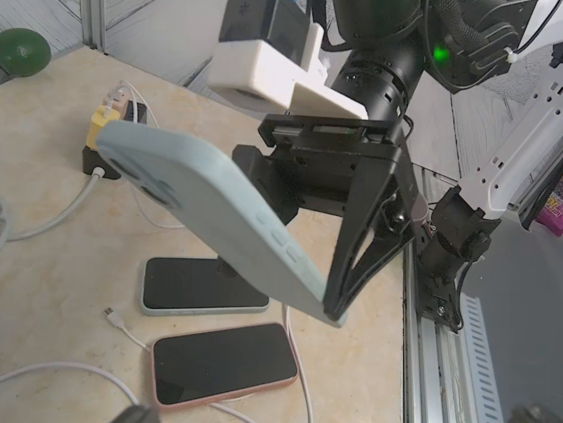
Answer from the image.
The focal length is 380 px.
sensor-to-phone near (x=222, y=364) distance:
393mm
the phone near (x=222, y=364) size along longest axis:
143mm
